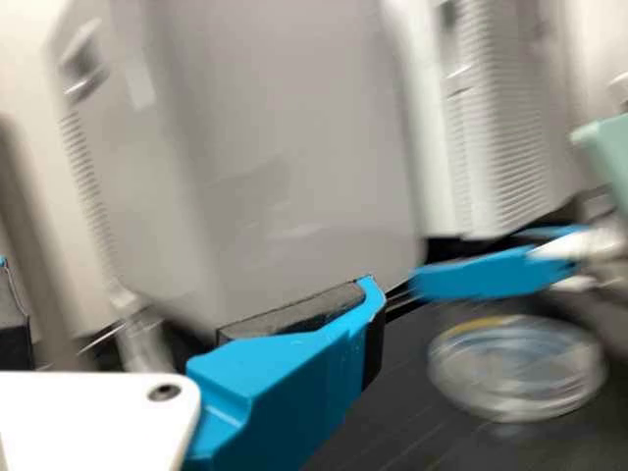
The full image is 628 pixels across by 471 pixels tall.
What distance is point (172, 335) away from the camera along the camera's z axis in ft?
1.514

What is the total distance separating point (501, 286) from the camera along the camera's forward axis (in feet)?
1.274

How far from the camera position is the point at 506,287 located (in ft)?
1.269

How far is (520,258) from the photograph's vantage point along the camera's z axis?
37.9 centimetres
